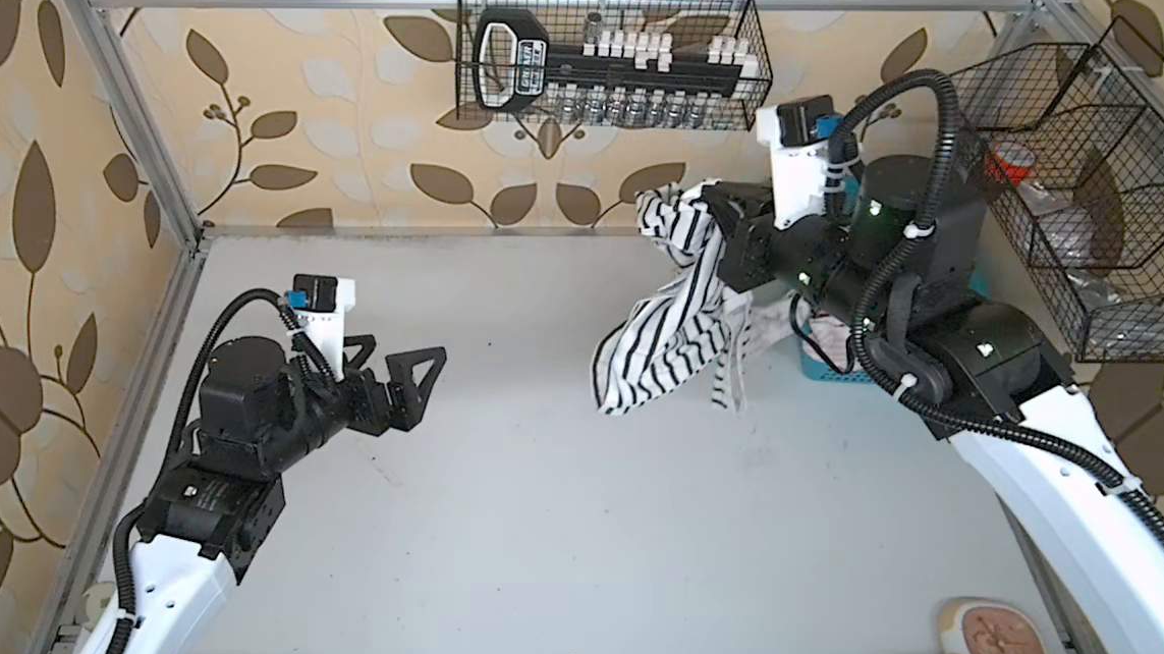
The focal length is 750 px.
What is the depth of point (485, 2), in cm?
92.5
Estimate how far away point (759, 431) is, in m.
1.00
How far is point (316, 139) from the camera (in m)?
1.13
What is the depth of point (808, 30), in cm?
99.5
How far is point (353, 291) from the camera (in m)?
0.66
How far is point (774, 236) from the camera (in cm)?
56.8
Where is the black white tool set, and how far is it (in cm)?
(610, 75), 85.0 cm
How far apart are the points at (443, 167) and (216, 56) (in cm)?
35.6
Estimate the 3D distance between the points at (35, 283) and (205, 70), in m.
0.37
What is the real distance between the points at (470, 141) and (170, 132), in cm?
45.1
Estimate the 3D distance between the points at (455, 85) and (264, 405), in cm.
45.1
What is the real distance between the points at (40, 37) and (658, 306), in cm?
78.8
